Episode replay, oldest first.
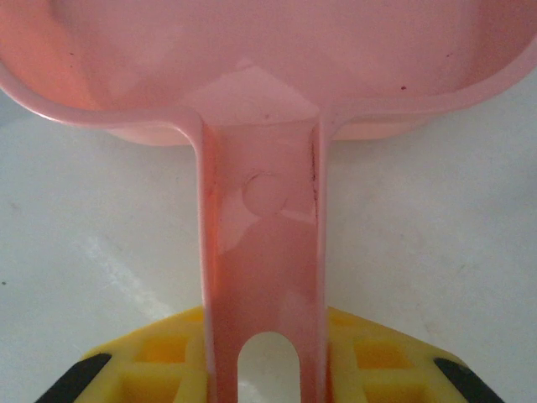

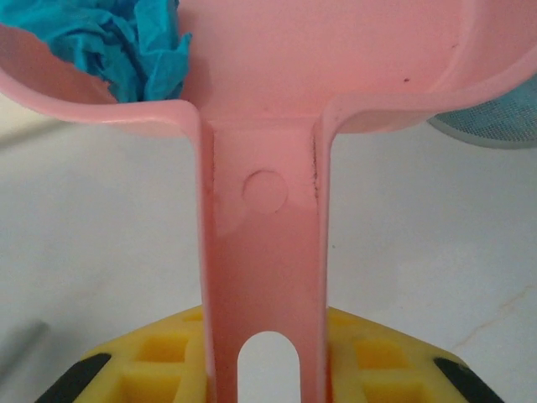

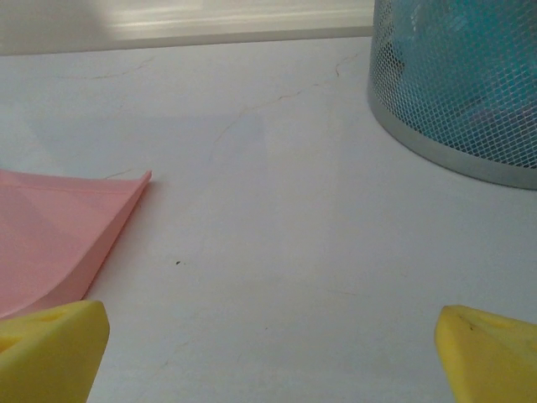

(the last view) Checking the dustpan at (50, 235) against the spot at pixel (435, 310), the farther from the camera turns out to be the dustpan at (50, 235).
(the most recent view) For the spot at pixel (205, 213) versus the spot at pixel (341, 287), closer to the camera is the spot at pixel (341, 287).
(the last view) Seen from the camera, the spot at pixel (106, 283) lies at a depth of 0.191m.
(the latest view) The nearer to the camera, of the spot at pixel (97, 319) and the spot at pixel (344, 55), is the spot at pixel (97, 319).
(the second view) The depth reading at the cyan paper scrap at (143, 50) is 0.099m.
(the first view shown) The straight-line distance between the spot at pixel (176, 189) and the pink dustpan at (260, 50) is 0.053m.
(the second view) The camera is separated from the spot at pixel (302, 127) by 0.071m.
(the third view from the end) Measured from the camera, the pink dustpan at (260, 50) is 0.106m away.
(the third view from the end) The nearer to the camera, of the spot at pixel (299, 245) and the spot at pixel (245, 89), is the spot at pixel (299, 245).
